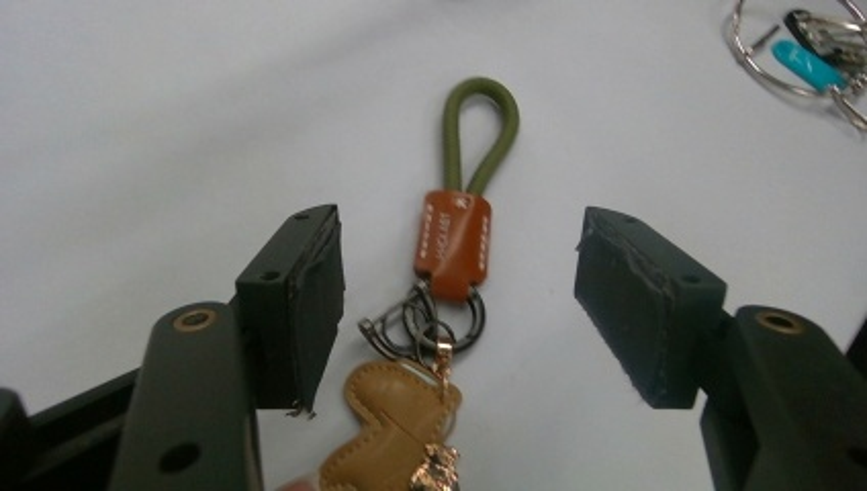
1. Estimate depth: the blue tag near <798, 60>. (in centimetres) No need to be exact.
27cm, roughly.
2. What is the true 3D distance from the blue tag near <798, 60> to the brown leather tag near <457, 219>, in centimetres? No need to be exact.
About 27cm apart.
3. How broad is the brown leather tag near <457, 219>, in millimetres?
Approximately 25mm.
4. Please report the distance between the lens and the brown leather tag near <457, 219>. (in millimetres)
The brown leather tag near <457, 219> sits about 159mm away.
